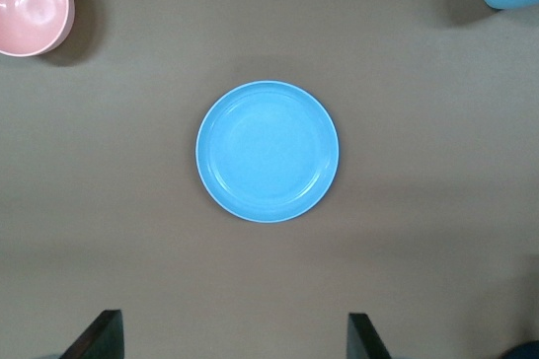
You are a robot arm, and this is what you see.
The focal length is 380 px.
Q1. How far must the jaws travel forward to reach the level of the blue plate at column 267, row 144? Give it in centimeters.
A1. 39.4 centimeters

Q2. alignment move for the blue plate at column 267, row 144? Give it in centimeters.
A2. right by 1.9 centimeters, then up by 7.0 centimeters

